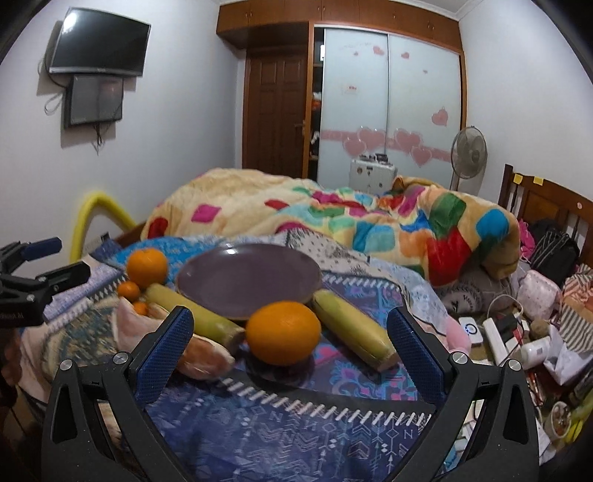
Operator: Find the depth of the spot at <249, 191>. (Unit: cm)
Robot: 87 centimeters
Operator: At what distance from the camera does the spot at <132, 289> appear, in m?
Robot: 0.24 meters
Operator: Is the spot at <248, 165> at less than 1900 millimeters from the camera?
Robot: no
